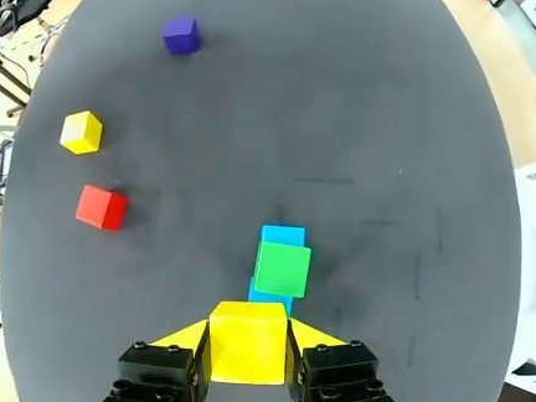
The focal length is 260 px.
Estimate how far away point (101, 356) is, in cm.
19.4
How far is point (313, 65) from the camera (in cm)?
22.5
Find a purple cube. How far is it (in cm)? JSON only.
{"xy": [181, 35], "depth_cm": 20.0}
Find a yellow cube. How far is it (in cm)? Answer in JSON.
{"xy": [82, 128], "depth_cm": 18.4}
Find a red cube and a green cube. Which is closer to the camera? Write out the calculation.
Red cube: pixel (102, 209), depth ≈ 17.9 cm
Green cube: pixel (281, 264), depth ≈ 15.0 cm
Comparison: 15.0 < 17.9
Answer: green cube
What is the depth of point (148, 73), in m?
0.223
